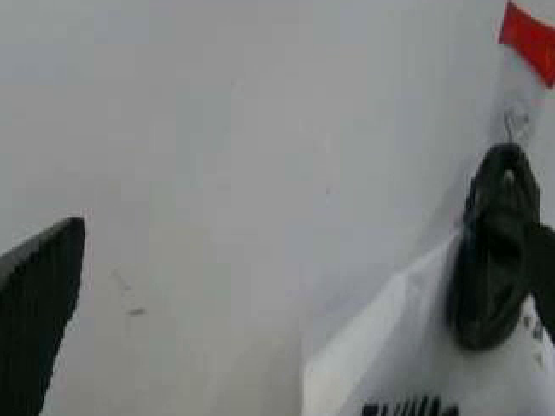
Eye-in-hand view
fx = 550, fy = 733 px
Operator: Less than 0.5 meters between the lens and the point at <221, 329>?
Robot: Yes
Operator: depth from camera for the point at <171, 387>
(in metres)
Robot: Roughly 0.401 meters
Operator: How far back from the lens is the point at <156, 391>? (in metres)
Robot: Roughly 0.399 meters
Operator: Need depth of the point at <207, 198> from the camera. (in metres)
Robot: Roughly 0.400 meters
